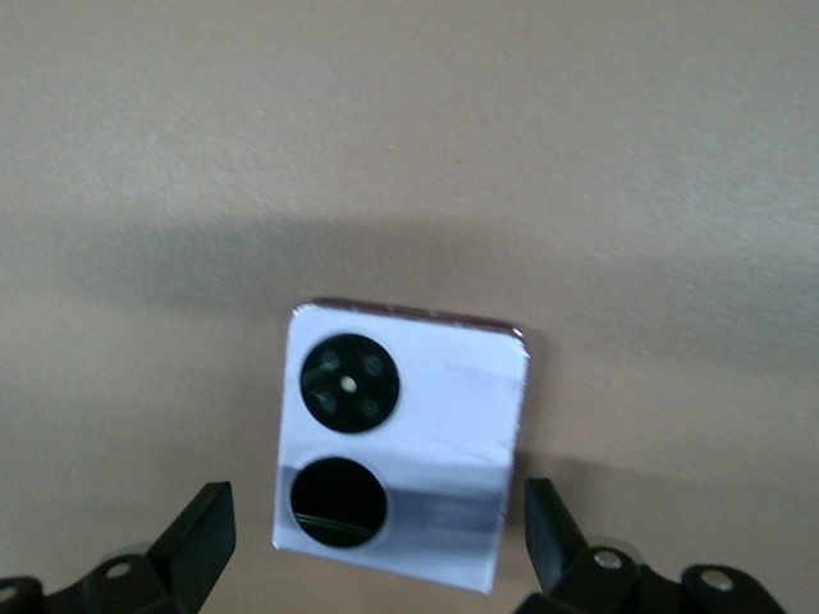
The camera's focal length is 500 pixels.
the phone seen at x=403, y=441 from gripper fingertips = 2.4 cm.
